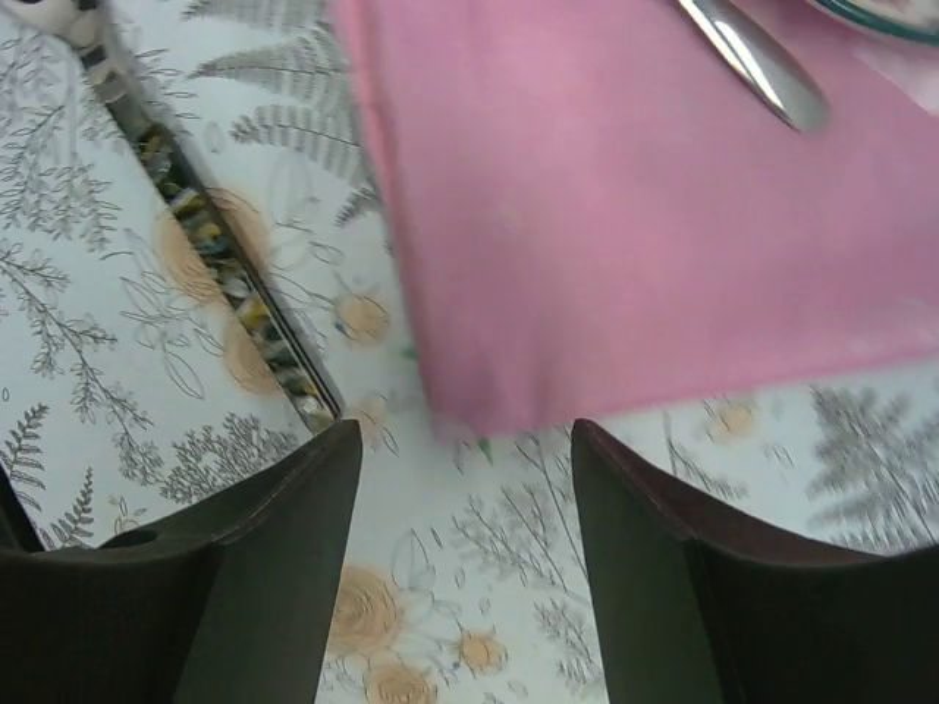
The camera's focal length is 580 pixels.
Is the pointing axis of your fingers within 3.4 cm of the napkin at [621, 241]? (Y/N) N
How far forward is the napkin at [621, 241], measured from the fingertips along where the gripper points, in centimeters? 6.7 cm
